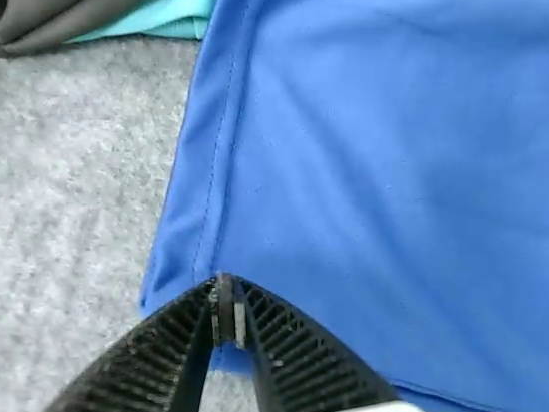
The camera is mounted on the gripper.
distance camera the spot at pixel 12,38
(Unit: centimeters) Answer in JSON.
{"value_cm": 14.2}

Tell me how far into the scene the spot at pixel 511,380 sits, measured from the camera. (Unit: centimeters) Answer in JSON.
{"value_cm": 15.6}

From the camera, how far is the spot at pixel 291,104? (Unit: centimeters) Answer in JSON.
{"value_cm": 16.3}

Please report the distance between the lens and the spot at pixel 428,128. (Unit: centimeters) Answer in JSON.
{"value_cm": 16.8}

